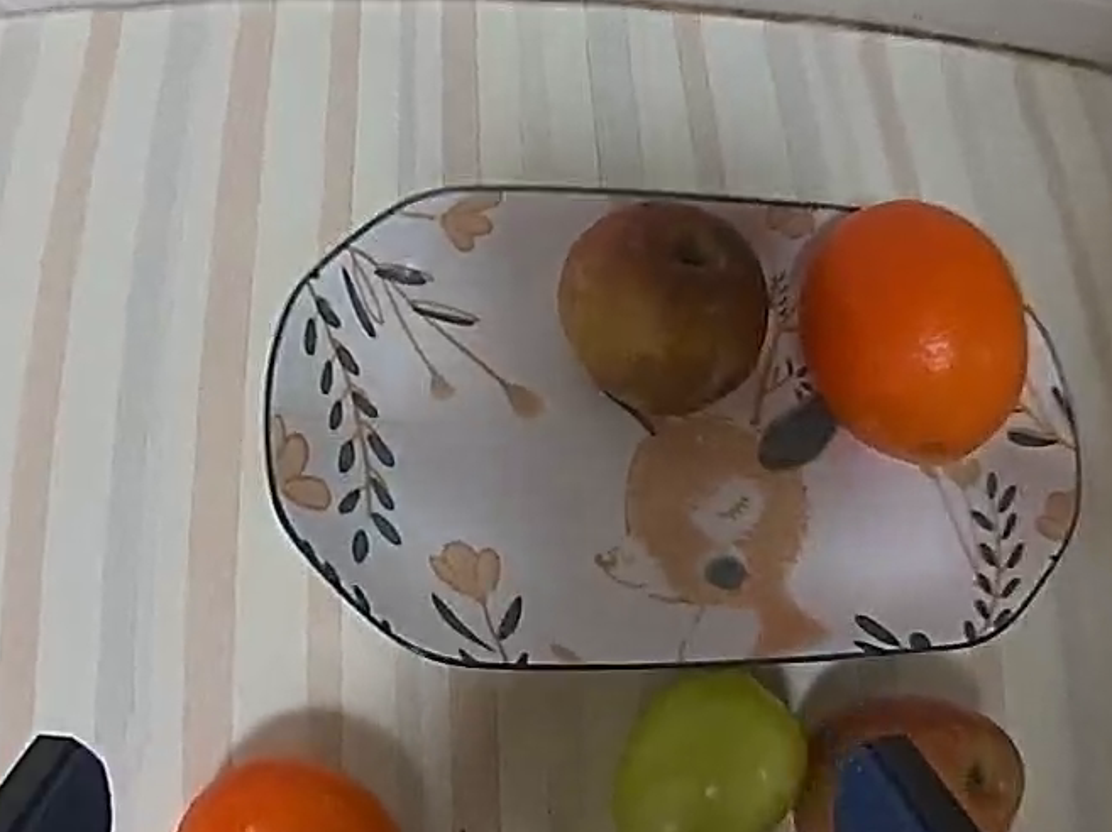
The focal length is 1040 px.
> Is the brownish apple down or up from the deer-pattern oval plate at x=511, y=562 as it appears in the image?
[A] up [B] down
[A]
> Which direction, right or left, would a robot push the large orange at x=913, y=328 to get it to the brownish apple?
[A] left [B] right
[A]
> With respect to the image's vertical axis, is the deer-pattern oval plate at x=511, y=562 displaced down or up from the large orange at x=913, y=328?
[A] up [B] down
[B]
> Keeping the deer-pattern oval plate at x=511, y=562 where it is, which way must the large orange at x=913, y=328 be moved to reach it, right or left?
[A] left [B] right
[A]
